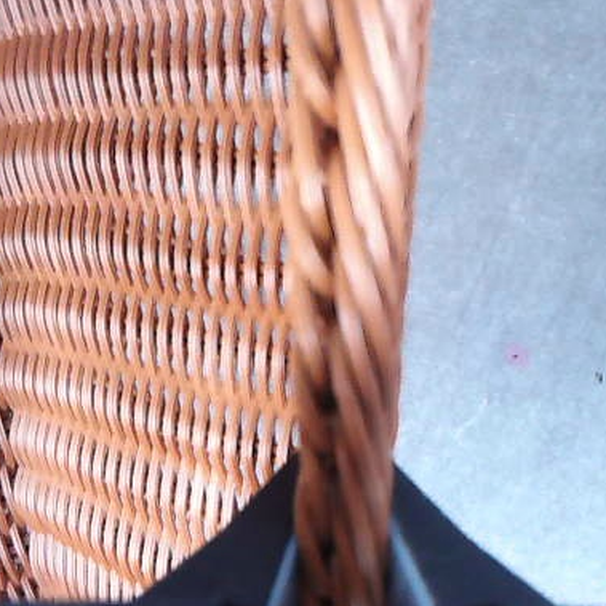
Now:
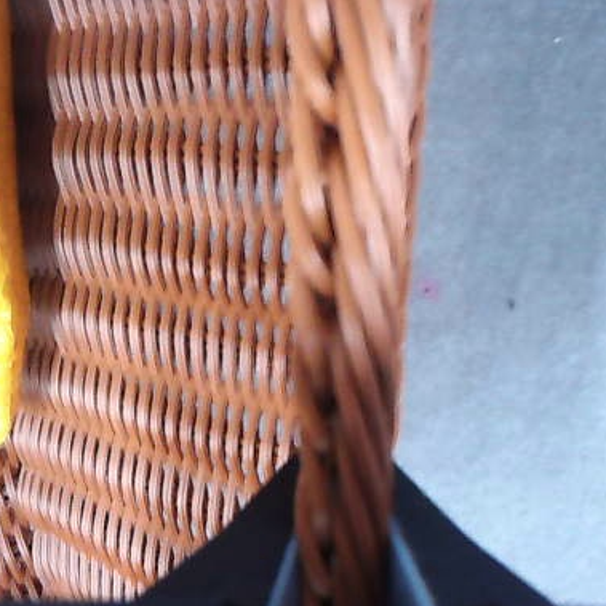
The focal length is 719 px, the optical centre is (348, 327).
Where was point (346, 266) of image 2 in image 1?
moved
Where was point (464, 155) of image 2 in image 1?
[561, 231]
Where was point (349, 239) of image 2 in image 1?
moved
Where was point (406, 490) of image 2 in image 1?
on the gripper
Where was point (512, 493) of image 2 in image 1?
[589, 568]
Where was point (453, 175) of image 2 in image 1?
[549, 249]
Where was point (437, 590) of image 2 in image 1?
on the gripper
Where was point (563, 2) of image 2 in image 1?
out of view
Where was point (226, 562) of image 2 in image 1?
on the gripper
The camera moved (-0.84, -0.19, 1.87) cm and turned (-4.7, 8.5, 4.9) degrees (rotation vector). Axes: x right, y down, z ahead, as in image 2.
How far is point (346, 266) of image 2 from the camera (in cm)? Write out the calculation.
Match in image 1: it moved, so can't triangulate
Estimated depth ≈ 9.0 cm
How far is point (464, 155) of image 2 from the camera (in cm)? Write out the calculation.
Match in image 1: (561, 231)
Lens distortion: small
With the camera's turn undone = (561, 231) rotated by (4.7, -8.5, -4.9) degrees = (440, 161)
Shift in x = 440 − 464 = -24 px
Pixels from centre = 440 − 348 = 92 px
Depth = (focal length × move right − pixels from centre × move ahead) ÷ shift = (719 × (-0.84) − 92 × 1.87) ÷ (-24) = (-603.96 − 172.04) ÷ (-24) = -776 ÷ (-24) = 32.3 cm
